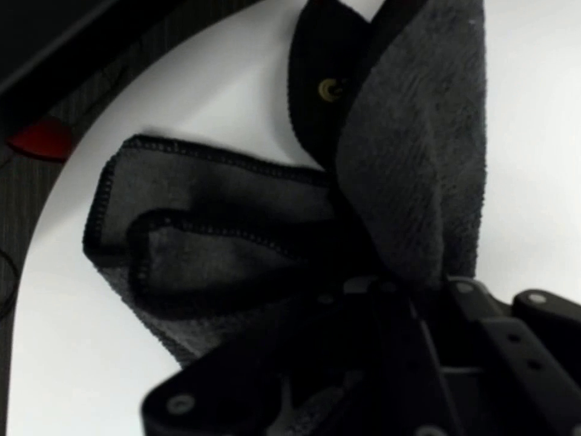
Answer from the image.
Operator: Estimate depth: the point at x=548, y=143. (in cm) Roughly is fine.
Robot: From the lens, the point at x=548, y=143 is about 18 centimeters away.
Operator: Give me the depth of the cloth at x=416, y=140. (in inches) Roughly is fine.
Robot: Along the camera's viewing axis, the cloth at x=416, y=140 is 5 inches out.
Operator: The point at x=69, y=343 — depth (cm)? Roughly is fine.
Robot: The point at x=69, y=343 lies at roughly 18 centimeters from the camera.
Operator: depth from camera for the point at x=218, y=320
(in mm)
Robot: The distance from the camera to the point at x=218, y=320 is 156 millimeters.
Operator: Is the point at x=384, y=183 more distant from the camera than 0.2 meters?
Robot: No.
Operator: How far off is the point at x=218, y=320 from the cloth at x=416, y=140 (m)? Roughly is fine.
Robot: Between the cloth at x=416, y=140 and the point at x=218, y=320, the distance is 0.09 meters.
